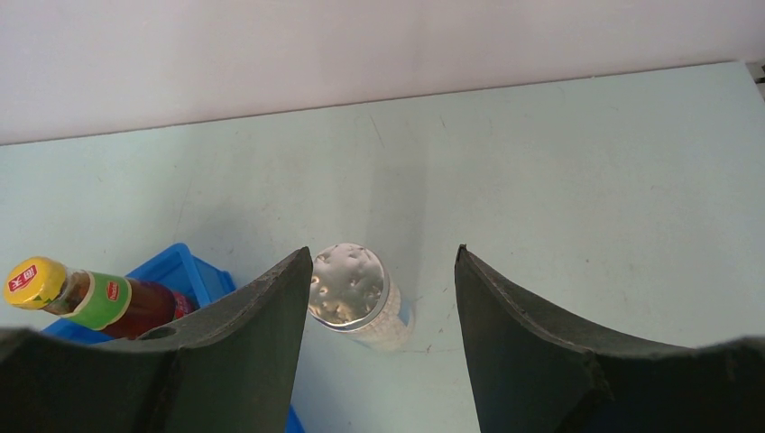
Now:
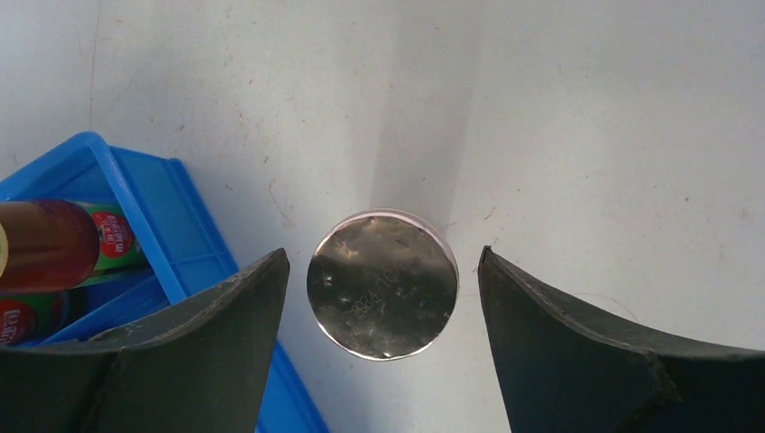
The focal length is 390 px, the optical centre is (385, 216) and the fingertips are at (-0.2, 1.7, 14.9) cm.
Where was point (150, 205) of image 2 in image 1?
[211, 294]
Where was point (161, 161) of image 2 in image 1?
[217, 272]
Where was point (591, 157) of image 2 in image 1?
[512, 240]
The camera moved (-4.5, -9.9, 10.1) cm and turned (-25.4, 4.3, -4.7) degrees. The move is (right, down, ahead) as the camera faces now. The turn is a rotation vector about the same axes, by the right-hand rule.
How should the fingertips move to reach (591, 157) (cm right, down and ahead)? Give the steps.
In image 1: (512, 240)
Lens distortion: small
Without the rotation = (512, 240) rotated by (25.4, -4.3, 4.7) degrees = (492, 71)
Parallax in x = 492 - 591 = -99 px
Pixels from centre = 492 - 385 = 107 px
Depth = (focal length · move right - pixels from centre · move ahead) / parallax = (390 · (-4.5) - 107 · 10.1) / (-99) = (-1755 - 1080.7) / (-99) = -2835.7 / (-99) = 28.6 cm
Right of the camera ≈ 15.2 cm
Down from the camera ≈ -4.4 cm
Offset = (right, down, depth) - fingertips = (15.2, -4.4, 28.6) - (-0.2, 1.7, 14.9) = (15.4, -6.1, 13.7) cm
Between the fingers? no
